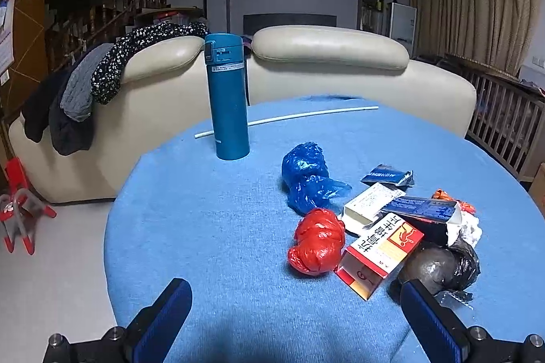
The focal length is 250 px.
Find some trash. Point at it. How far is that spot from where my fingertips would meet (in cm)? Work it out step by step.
Where the fingertips would meet: pixel (294, 274), depth ≈ 13.1 cm
Trash: pixel (305, 173), depth ≈ 31.8 cm
Ahead = object depth − fingertip depth = 31.8 − 13.1 = 18.7 cm
Right of the fingertips ≈ 1.4 cm
Down from the fingertips ≈ -8.3 cm
Total distance = √(ahead² + right² + down²) = √(18.7² + 1.4² + (-8.3)²) = 20.5 cm
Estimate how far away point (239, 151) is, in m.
0.432
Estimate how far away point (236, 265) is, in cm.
25.8
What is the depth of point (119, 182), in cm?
98.5
